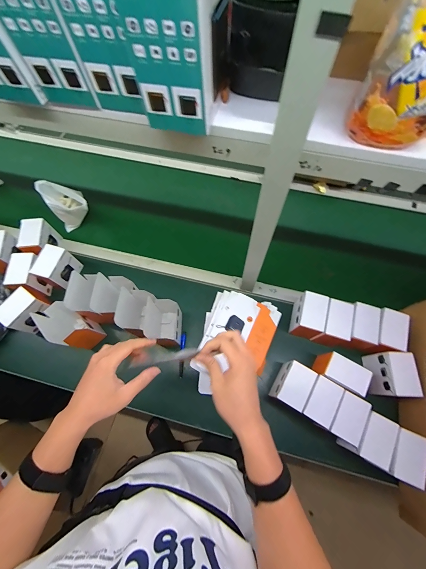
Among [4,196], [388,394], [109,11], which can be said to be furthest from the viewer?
[4,196]

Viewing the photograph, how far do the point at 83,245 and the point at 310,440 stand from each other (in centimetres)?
89.2

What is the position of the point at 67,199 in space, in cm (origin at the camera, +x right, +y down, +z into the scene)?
(-47.7, -27.9, 82.2)

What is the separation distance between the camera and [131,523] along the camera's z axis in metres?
0.30

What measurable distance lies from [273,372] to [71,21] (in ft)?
2.54

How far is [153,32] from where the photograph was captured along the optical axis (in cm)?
25.4

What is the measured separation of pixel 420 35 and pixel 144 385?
509 millimetres

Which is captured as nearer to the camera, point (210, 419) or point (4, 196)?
point (210, 419)

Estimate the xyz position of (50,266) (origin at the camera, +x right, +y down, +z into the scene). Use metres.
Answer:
(-0.460, -0.051, 0.709)

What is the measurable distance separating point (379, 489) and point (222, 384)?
1.39 metres

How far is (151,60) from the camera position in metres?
0.28

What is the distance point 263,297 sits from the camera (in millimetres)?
768

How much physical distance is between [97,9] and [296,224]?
0.85 meters

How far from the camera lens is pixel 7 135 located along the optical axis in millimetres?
1061

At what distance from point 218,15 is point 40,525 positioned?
659 millimetres

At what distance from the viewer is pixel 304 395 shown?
57.6 cm

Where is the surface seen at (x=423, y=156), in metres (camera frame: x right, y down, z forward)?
(0.274, -0.167, 0.326)

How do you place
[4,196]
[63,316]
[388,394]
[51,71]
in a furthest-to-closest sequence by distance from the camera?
[4,196] > [63,316] > [388,394] > [51,71]

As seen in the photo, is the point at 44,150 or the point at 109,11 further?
the point at 44,150

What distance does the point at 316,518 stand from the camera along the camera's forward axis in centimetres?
138.5

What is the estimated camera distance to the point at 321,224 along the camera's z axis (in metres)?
0.95

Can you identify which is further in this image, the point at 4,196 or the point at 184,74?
the point at 4,196

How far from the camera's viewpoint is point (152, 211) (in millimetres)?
1003
